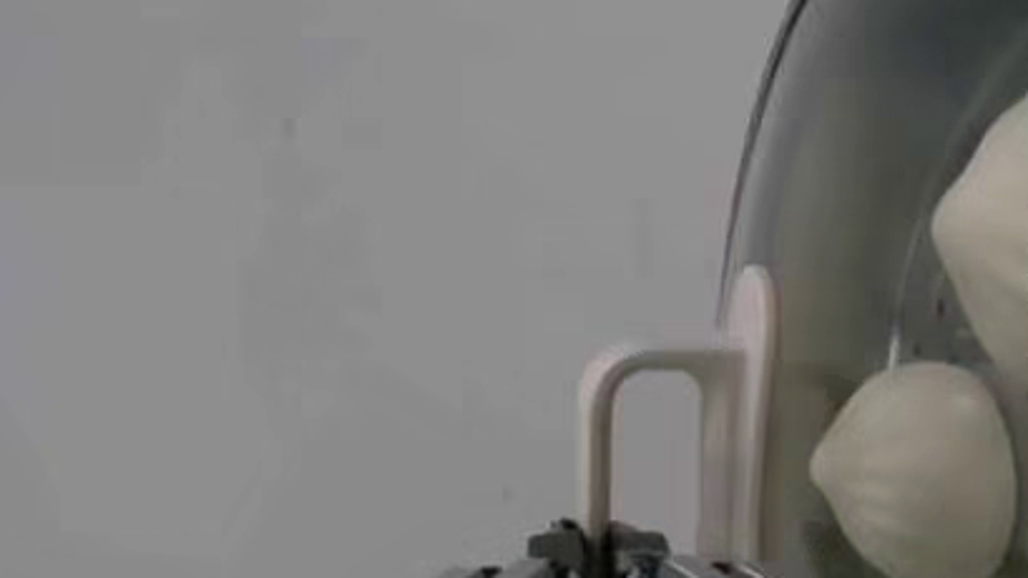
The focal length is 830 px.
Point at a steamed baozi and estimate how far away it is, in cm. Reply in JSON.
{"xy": [913, 476], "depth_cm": 25.5}
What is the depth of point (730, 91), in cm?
50.5
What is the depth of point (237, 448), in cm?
51.0
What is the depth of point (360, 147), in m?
0.50
